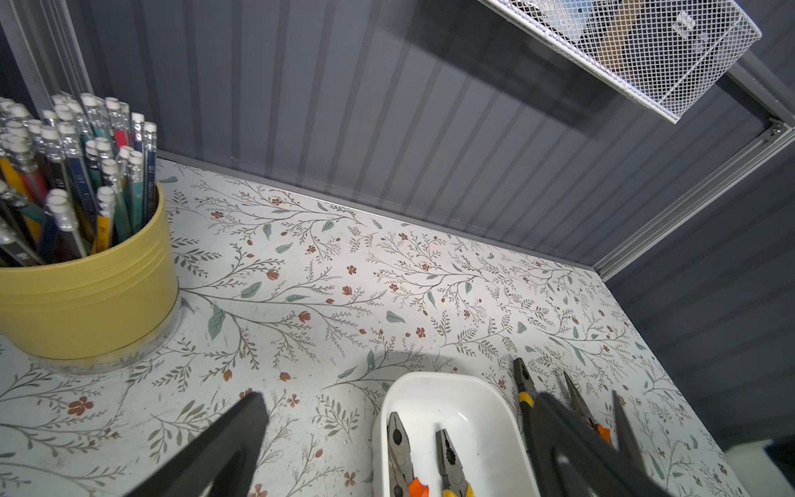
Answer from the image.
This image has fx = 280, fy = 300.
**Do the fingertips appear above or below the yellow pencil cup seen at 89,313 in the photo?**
below

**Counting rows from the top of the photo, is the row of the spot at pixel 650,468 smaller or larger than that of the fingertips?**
larger

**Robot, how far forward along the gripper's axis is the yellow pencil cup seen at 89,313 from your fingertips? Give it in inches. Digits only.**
3.7

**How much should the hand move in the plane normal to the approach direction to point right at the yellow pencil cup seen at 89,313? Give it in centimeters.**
21.7 left; 3.9 down

